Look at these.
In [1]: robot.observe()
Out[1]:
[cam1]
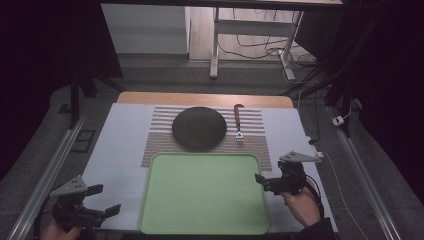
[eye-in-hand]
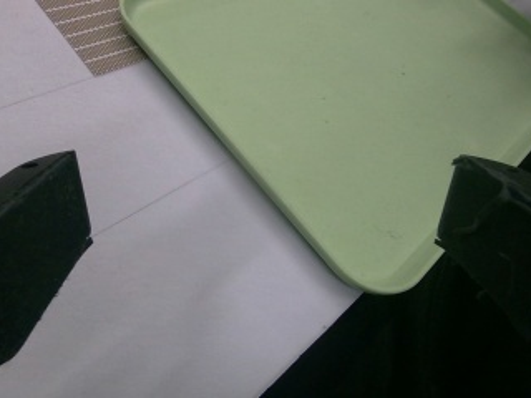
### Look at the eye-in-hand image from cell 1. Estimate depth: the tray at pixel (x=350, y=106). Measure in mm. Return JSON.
{"estimate_mm": 267}

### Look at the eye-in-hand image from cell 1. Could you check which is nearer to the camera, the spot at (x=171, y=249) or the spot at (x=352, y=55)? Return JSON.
{"estimate": "spot at (x=171, y=249)"}

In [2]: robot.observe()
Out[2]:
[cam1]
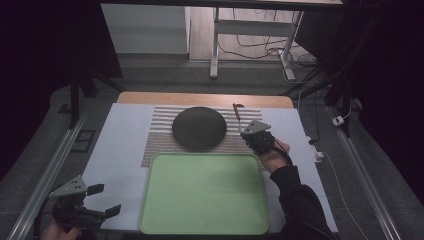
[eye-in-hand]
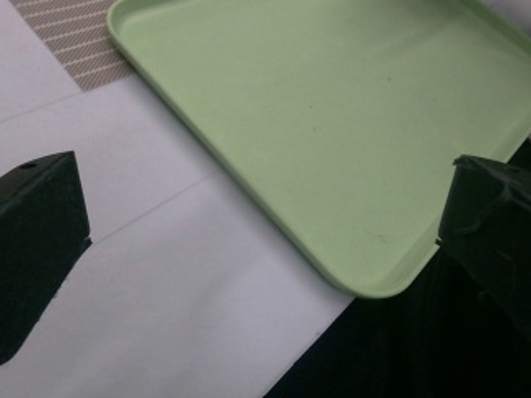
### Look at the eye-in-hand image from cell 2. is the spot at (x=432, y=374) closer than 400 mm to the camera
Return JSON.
{"estimate": true}

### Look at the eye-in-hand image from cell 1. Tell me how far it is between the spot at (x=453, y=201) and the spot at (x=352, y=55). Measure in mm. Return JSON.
{"estimate_mm": 243}

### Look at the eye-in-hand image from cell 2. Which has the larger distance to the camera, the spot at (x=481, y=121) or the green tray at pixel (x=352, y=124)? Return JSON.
{"estimate": "spot at (x=481, y=121)"}

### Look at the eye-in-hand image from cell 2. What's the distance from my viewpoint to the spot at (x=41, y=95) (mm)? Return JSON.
{"estimate_mm": 206}

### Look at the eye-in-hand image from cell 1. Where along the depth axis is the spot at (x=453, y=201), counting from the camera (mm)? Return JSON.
{"estimate_mm": 85}

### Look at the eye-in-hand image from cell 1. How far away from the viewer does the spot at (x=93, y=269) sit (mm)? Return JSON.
{"estimate_mm": 164}

